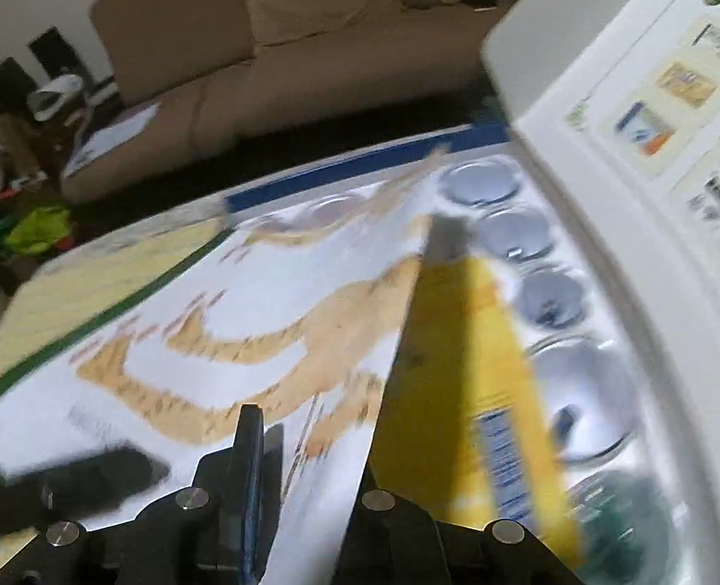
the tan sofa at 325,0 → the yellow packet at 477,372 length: 52.9 inches.
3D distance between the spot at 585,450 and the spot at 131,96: 68.7 inches.
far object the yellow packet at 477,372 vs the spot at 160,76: The spot at 160,76.
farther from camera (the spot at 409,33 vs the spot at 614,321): The spot at 409,33.
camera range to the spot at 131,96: 53.6 inches.
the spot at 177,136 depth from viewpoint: 38.2 inches.
